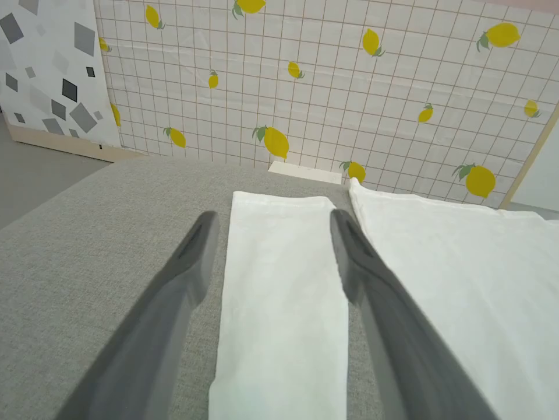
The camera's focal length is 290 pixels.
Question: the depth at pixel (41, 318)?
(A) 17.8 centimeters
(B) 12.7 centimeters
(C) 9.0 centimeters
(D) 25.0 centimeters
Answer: A

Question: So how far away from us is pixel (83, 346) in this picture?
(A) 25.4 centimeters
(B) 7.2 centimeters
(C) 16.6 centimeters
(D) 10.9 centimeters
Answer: C

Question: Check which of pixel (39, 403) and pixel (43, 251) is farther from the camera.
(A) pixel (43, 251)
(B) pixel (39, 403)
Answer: A

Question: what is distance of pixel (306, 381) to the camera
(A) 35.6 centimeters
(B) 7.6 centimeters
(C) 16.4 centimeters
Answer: C

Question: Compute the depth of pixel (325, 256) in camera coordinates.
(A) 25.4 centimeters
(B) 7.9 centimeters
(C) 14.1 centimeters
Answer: A

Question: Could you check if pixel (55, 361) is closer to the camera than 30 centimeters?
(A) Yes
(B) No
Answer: A

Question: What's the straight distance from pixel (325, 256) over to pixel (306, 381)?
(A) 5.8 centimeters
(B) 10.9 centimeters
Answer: B

